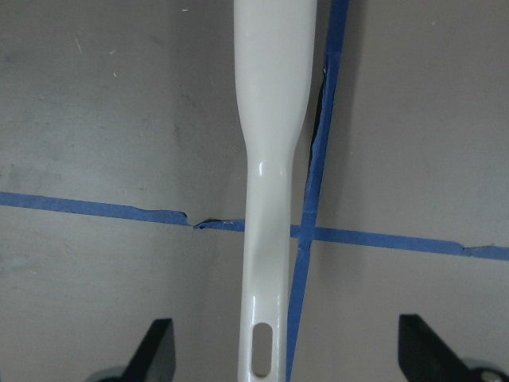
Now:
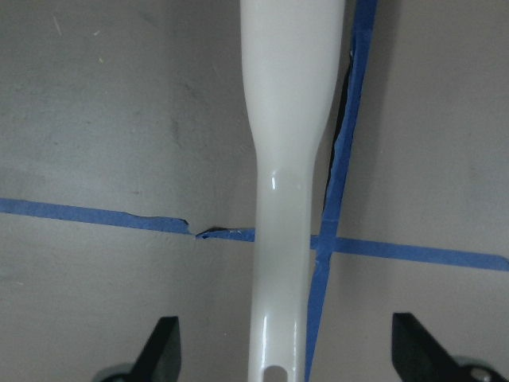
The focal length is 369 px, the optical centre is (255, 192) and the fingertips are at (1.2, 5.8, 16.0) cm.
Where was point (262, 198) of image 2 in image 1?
[252, 187]
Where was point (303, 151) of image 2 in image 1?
[284, 148]
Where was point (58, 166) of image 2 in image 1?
[73, 166]
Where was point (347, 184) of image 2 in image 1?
[324, 180]
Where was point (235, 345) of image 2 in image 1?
[228, 327]
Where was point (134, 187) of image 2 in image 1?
[140, 184]
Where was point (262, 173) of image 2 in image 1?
[251, 167]
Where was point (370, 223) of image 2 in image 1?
[344, 214]
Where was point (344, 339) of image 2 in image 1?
[324, 319]
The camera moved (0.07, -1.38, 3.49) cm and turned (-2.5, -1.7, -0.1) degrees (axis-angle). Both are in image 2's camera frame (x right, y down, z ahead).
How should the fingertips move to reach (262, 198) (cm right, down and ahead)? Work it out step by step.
Match in image 1: (252, 187)
Lens distortion: small
Without the rotation = (252, 187) rotated by (2.5, 1.7, 0.1) degrees = (263, 171)
Parallax in y = 171 - 198 = -27 px
Pixels from centre = 171 - 192 = -21 px
Depth = (focal length × move down - pixels from centre × move ahead) / parallax = (369 × (-1.38) - (-21) × 3.49) / (-27) = (-509.22 - (-73.29)) / (-27) = -435.93 / (-27) = 16.1 cm
Right of the camera = (x - centre x) × depth / focal length = (262 - 255) × 16.1 / 369 = 0.3 cm
Down from the camera = (y - centre y) × depth / focal length = (198 - 192) × 16.1 / 369 = 0.3 cm
From the fingertips = (right, down, depth) - fingertips = (0.3, 0.3, 16.1) - (1.2, 5.8, 16.0) = (-0.9, -5.5, 0.1) cm
If I closed now, would that point be between the fingertips? no
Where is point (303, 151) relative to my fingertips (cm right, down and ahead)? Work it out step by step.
Match in image 1: (284, 148)
Lens distortion: small
Without the rotation = (284, 148) rotated by (2.5, 1.7, 0.1) degrees = (295, 131)
Parallax in y = 131 - 151 = -20 px
Pixels from centre = 131 - 192 = -61 px
Depth = (focal length × move down - pixels from centre × move ahead) / parallax = (369 × (-1.38) - (-61) × 3.49) / (-20) = (-509.22 - (-212.89)) / (-20) = -296.33 / (-20) = 14.8 cm
Right of the camera = (x - centre x) × depth / focal length = (303 - 255) × 14.8 / 369 = 1.9 cm
Down from the camera = (y - centre y) × depth / focal length = (151 - 192) × 14.8 / 369 = -1.6 cm
From the fingertips = (right, down, depth) - fingertips = (1.9, -1.6, 14.8) - (1.2, 5.8, 16.0) = (0.7, -7.4, -1.2) cm
If I closed now, would that point be between the fingertips? no
